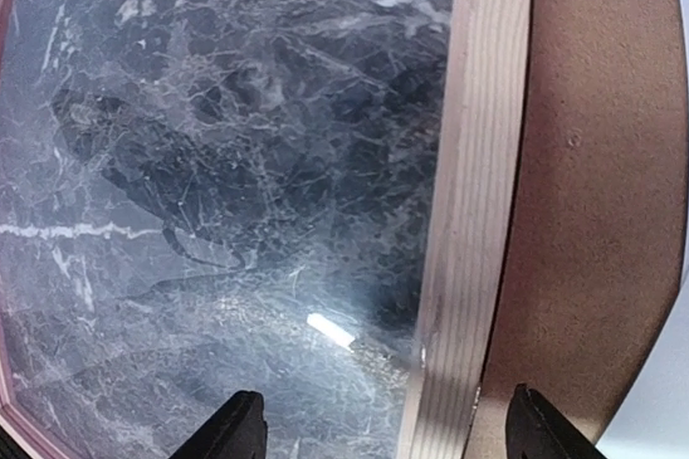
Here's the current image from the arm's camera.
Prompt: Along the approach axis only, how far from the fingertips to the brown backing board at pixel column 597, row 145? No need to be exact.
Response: 4 cm

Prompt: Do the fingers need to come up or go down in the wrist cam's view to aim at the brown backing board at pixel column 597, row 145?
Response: Up

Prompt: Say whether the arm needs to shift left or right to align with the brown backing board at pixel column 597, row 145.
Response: Right

